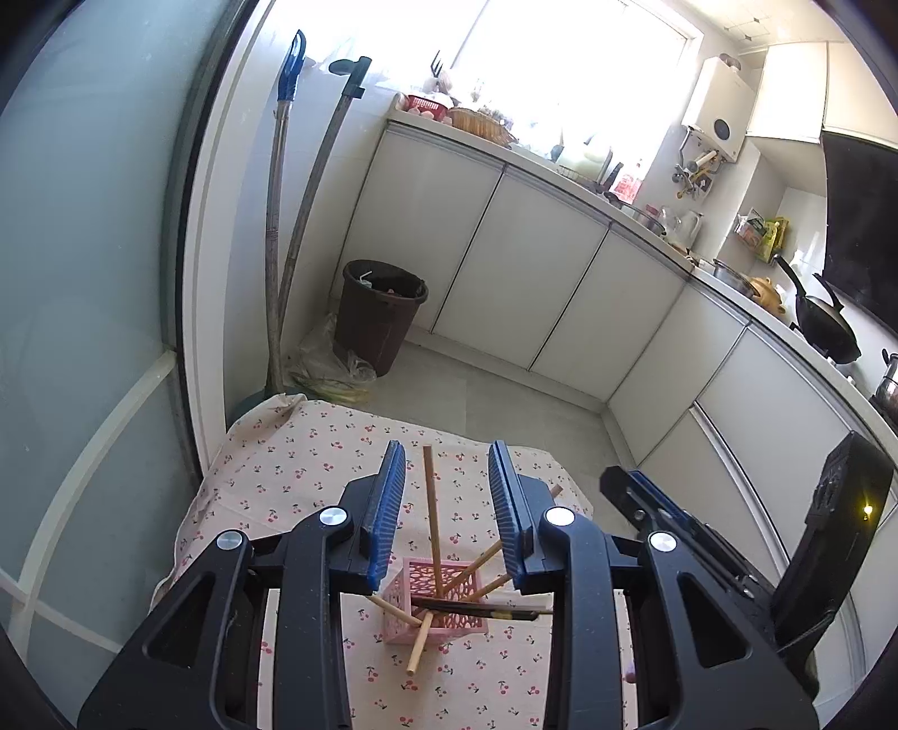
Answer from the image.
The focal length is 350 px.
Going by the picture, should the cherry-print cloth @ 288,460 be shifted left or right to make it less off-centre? right
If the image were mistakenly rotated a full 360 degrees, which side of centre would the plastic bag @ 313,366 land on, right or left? left
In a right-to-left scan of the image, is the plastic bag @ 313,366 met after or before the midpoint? after
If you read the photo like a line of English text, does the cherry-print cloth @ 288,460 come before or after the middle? before
